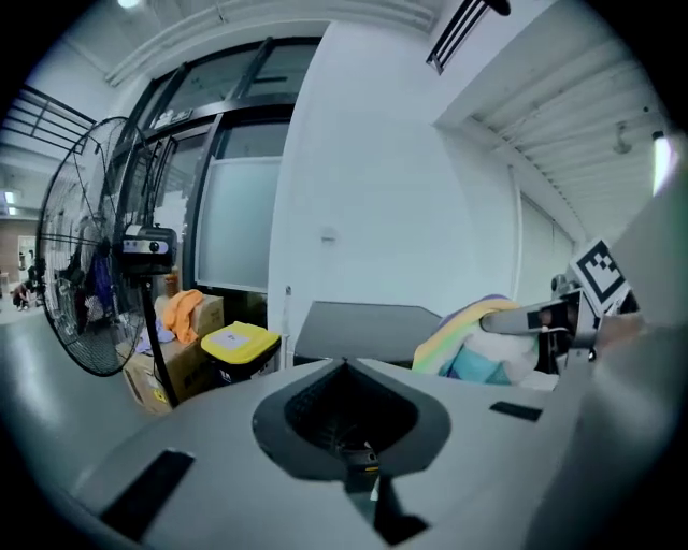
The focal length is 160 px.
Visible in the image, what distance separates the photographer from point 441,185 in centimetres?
105.7

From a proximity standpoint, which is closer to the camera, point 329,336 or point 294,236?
point 329,336

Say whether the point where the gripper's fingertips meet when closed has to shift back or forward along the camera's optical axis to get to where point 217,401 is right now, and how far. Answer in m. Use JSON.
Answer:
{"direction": "back", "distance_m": 0.058}

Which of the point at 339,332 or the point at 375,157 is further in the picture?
the point at 375,157

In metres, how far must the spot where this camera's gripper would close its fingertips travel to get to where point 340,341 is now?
0.333

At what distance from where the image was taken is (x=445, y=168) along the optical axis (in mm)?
1046

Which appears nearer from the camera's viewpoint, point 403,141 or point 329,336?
point 329,336

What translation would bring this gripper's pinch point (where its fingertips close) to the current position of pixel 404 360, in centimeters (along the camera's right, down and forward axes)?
(14.0, 14.1, 22.6)

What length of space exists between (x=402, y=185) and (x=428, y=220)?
31.9 centimetres

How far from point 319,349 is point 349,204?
0.933m

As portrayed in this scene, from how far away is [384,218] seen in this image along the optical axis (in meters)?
1.051

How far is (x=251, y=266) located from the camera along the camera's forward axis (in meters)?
1.349

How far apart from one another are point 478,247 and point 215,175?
253.4 centimetres

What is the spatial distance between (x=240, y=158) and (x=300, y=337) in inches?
69.99

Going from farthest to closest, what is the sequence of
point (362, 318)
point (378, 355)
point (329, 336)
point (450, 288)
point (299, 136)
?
point (450, 288) > point (299, 136) > point (362, 318) > point (329, 336) > point (378, 355)

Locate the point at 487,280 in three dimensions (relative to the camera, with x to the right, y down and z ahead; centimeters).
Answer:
(133.3, 4.4, 118.2)

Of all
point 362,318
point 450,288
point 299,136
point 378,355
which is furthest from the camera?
point 450,288

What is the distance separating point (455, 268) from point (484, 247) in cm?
39.9

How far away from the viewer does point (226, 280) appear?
4.427 ft

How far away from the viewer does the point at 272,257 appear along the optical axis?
100.9cm

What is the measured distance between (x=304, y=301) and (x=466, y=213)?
1446 mm

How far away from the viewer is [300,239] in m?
1.025

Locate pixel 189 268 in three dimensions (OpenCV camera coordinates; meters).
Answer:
(-1.420, -0.077, 1.211)

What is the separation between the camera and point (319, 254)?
1.044 metres

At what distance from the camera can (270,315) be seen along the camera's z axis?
104.4 cm

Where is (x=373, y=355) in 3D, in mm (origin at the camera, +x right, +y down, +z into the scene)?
(77, 185, 355)

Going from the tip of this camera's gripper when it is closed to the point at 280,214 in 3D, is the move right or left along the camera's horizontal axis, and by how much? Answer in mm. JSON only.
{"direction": "left", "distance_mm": 399}
